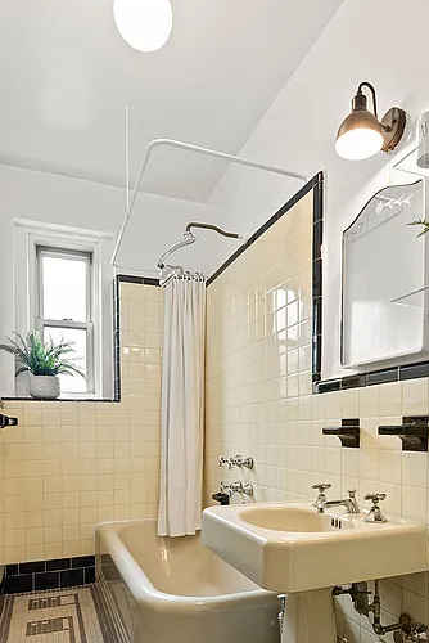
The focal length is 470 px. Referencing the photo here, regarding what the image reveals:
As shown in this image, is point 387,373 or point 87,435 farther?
point 87,435

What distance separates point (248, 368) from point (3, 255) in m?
1.74

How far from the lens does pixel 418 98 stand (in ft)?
5.08

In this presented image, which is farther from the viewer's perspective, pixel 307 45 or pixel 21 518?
pixel 21 518

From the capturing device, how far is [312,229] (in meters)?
2.07

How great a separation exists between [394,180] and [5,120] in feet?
7.12

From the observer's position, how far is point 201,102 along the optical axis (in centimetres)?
262

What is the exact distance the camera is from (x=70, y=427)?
2.99 m

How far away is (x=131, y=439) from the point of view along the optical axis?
313 cm

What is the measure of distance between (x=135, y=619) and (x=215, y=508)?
0.59 meters

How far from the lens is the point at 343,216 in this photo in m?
1.87

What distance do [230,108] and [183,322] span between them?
50.3 inches

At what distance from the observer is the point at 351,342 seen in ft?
5.55

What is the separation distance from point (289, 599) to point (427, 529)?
47 cm

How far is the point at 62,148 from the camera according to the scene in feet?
9.92

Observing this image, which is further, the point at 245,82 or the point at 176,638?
the point at 245,82

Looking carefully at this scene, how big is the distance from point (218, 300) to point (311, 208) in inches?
46.7

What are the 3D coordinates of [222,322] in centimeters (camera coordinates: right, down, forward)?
(6, 2, 305)

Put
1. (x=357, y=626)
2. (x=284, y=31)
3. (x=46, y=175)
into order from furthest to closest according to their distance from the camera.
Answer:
(x=46, y=175) > (x=284, y=31) > (x=357, y=626)

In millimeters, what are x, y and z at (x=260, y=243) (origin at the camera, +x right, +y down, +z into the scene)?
(250, -395, 2585)

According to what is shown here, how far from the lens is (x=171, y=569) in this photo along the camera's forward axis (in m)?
2.75

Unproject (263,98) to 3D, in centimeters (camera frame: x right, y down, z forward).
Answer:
(26, -110, 257)

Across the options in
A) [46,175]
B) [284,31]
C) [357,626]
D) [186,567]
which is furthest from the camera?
[46,175]
